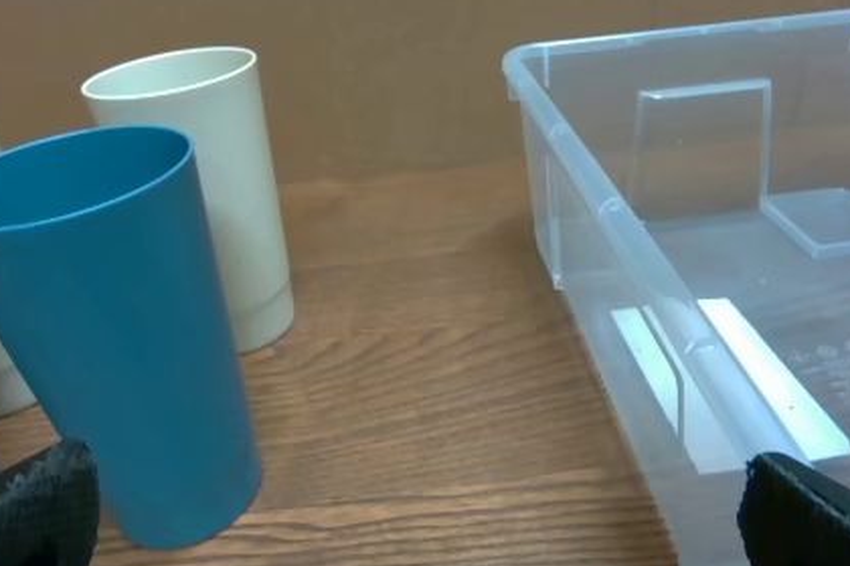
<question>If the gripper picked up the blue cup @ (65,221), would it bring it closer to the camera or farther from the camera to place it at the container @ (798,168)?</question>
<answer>farther</answer>
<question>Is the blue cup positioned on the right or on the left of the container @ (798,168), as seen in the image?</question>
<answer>left</answer>
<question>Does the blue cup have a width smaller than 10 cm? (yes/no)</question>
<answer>yes</answer>
